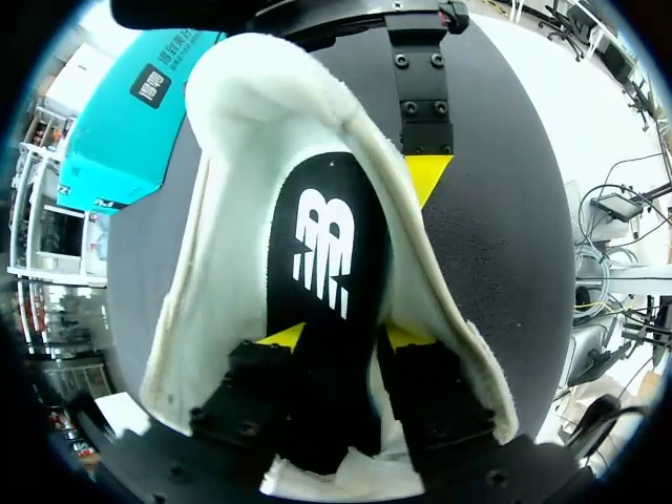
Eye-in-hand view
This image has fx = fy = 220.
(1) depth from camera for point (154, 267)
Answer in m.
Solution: 0.190 m
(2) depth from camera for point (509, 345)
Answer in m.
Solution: 0.105 m
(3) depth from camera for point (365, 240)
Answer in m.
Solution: 0.123 m
